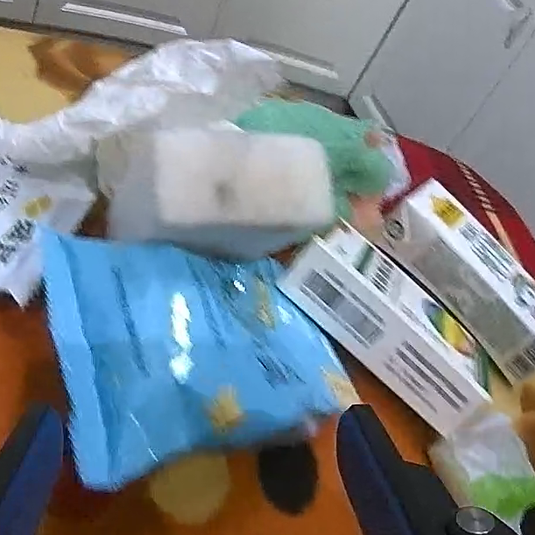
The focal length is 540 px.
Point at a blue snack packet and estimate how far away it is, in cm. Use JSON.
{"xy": [179, 350], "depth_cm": 14.9}
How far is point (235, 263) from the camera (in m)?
0.19
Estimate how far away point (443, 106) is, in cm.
113.7
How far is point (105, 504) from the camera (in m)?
0.16
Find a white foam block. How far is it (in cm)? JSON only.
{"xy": [222, 193], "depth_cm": 14.8}
